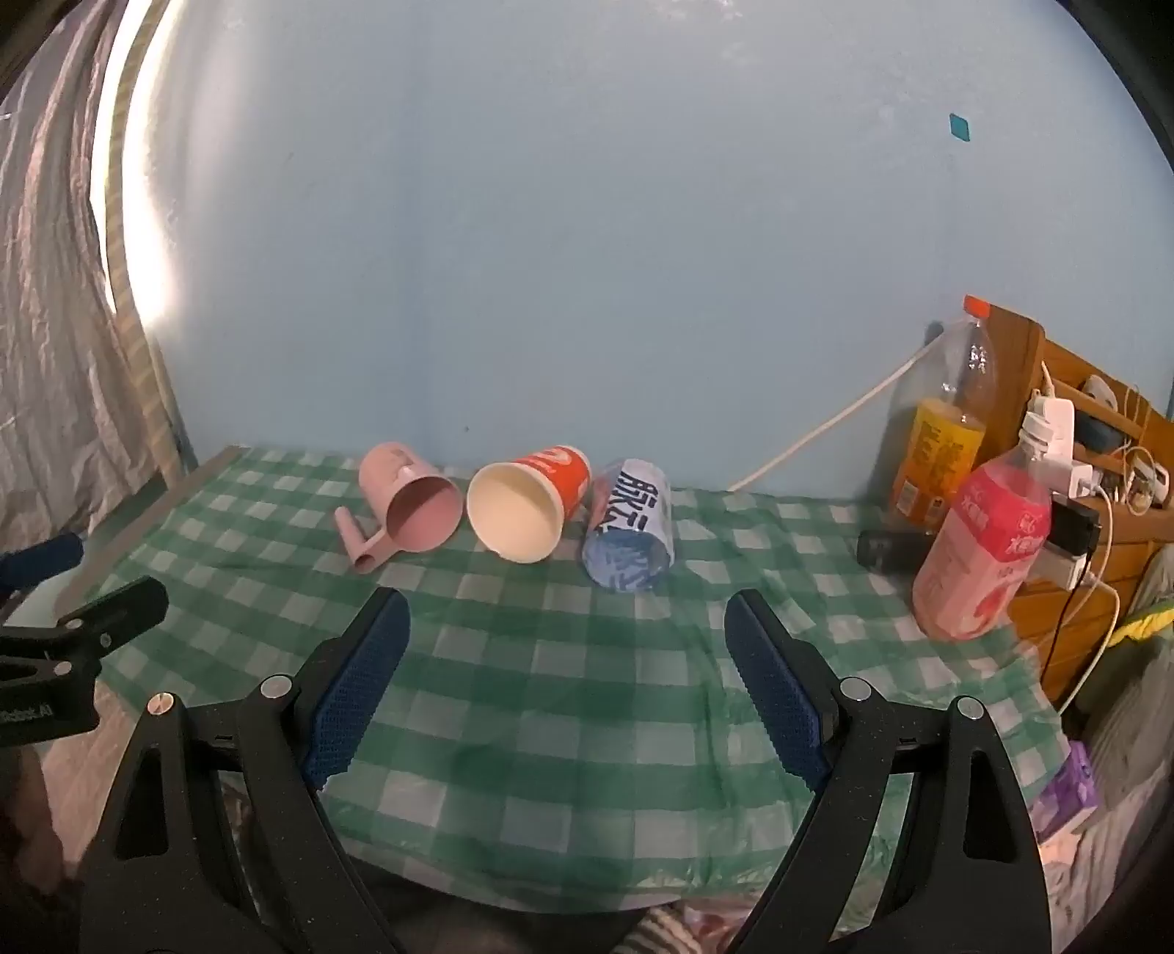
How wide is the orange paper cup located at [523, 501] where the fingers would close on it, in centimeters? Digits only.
10.2

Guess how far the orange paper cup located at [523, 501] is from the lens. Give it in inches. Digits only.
15.3

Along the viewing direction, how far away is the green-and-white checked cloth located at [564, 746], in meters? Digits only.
0.233

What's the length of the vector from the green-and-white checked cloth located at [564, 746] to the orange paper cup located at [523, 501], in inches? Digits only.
8.3

